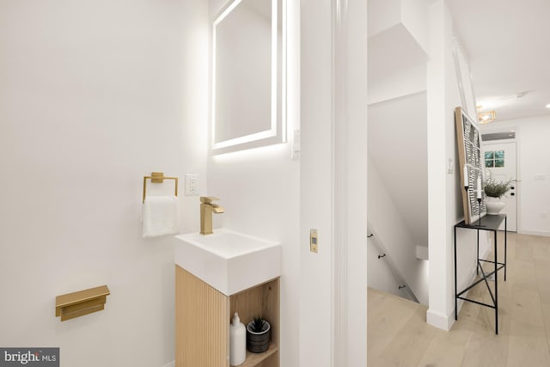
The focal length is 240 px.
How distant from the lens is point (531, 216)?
492cm

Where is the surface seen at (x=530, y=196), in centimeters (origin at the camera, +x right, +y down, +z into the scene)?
(523, 26, 491)

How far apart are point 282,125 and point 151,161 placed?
2.66 ft

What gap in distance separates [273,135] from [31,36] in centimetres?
115

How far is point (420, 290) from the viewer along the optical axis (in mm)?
4086

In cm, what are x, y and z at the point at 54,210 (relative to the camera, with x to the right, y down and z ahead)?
(-103, 12, 112)

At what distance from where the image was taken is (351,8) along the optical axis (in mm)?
846

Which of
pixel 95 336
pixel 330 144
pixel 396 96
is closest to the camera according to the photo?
pixel 330 144

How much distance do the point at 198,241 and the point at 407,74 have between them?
2.18m

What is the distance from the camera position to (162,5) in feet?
4.73

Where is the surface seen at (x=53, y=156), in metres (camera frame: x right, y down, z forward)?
(-1.03, -0.12, 1.11)

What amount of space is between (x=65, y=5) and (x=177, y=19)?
56 centimetres

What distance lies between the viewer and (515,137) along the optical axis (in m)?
5.05

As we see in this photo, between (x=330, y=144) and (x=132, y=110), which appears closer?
(x=330, y=144)

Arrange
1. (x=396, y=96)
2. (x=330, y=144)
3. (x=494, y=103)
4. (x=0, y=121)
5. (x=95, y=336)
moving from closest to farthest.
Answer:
(x=330, y=144)
(x=0, y=121)
(x=95, y=336)
(x=396, y=96)
(x=494, y=103)

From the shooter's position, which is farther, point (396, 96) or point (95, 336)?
point (396, 96)

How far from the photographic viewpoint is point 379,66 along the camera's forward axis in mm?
1991

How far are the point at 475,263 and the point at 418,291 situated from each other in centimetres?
136

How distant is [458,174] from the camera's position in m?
2.19

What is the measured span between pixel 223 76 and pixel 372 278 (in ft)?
9.14

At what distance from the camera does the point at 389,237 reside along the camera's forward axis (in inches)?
131

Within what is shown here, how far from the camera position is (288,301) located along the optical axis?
1.15 m

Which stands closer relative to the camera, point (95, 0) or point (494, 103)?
point (95, 0)
